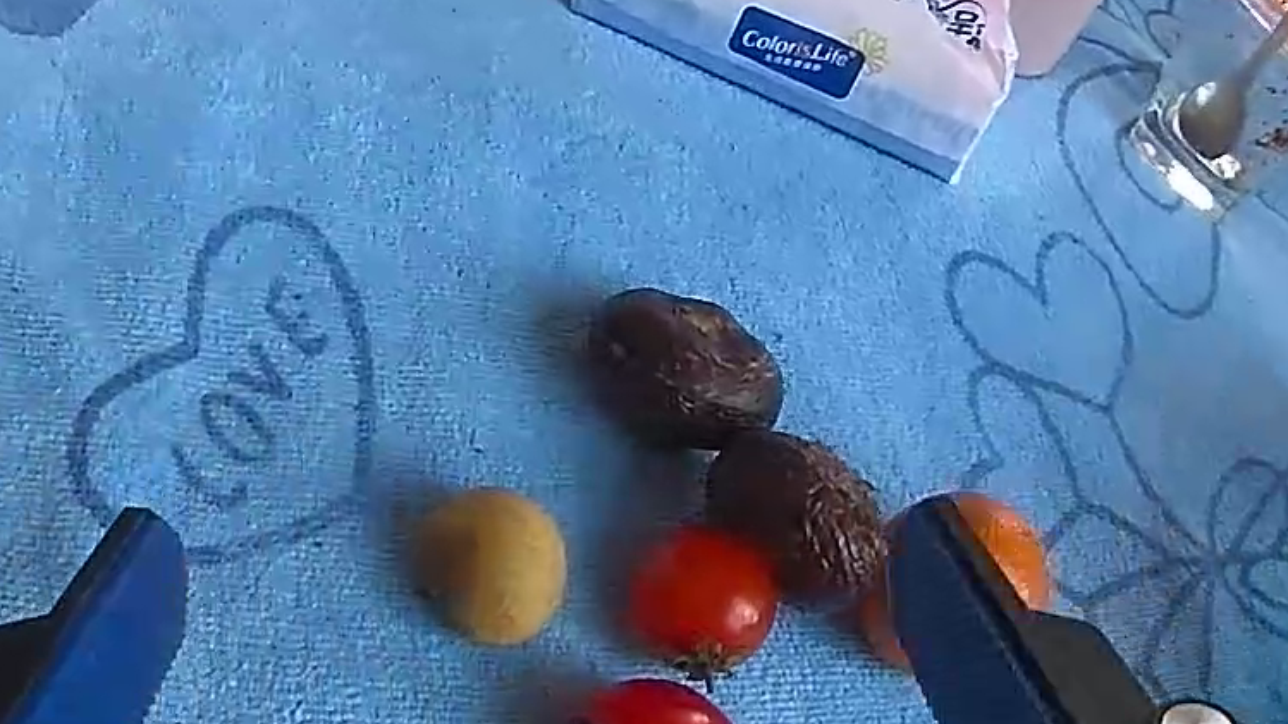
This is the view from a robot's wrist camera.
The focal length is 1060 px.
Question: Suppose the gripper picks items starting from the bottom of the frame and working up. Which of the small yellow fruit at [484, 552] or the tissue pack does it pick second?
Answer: the tissue pack

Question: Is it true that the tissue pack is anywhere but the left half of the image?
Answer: yes

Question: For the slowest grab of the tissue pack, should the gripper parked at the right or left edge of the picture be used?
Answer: left

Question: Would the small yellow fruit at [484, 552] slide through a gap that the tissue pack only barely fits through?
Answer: yes

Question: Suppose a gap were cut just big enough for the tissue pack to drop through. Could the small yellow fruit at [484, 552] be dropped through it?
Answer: yes

